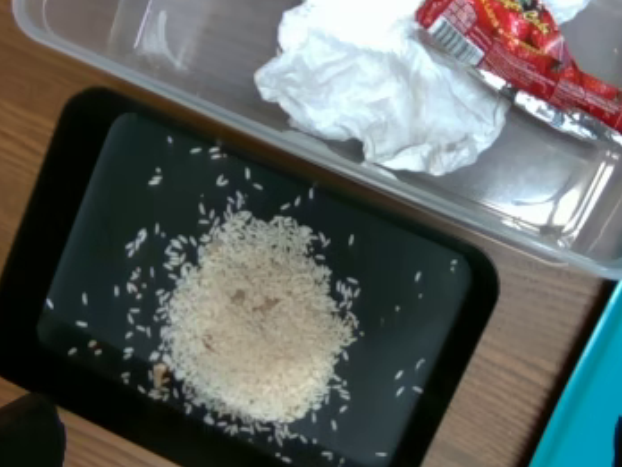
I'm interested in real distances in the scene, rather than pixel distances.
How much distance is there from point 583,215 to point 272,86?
0.643 feet

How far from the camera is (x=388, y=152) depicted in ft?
1.071

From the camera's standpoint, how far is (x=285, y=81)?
33.2 centimetres

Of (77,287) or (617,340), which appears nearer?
(617,340)

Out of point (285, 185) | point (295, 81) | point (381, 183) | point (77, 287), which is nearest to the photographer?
point (381, 183)

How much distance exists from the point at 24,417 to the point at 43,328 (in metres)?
0.343

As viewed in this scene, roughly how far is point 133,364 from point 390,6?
0.276 metres

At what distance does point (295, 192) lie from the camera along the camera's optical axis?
36.3cm

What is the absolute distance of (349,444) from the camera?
369 mm

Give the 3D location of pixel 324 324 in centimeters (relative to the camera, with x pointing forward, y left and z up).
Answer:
(36.4, -0.9, -5.7)

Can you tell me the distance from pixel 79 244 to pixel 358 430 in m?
0.218

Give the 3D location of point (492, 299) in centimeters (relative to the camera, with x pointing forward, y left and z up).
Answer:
(34.0, -10.8, -3.9)

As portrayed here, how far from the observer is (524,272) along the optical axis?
1.130 ft

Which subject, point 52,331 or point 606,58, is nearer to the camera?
point 606,58

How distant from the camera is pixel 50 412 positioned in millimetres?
97

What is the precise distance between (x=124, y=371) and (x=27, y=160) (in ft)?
0.507

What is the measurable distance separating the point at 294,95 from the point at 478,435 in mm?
235

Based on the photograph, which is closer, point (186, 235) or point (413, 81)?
point (413, 81)

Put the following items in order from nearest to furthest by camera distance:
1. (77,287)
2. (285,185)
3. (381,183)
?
(381,183) < (285,185) < (77,287)

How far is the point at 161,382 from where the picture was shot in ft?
1.270

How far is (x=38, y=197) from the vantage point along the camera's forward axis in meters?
0.371

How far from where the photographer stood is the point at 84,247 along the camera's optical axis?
39.1cm

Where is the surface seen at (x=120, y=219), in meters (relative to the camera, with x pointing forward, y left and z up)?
(0.385, 0.123, 0.009)
